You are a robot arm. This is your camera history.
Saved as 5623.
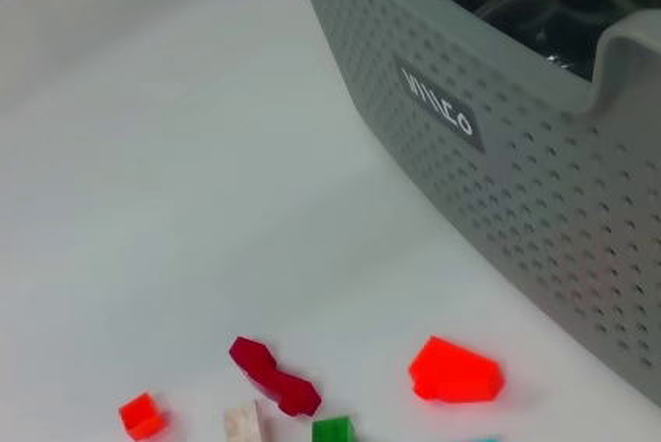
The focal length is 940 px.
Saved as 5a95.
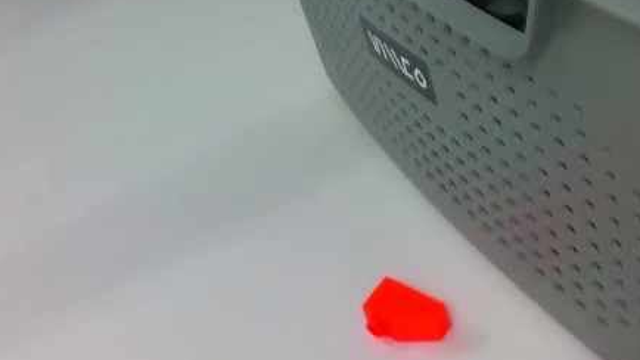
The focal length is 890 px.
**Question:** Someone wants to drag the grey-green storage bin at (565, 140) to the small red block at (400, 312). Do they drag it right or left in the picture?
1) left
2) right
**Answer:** 1

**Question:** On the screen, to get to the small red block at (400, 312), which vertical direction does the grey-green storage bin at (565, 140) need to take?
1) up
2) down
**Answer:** 2

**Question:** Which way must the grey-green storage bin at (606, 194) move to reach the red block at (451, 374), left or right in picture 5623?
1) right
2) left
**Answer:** 2

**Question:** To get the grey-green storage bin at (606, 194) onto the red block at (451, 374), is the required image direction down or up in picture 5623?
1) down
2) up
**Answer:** 1

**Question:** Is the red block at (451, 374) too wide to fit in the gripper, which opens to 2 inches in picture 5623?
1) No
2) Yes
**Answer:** 1

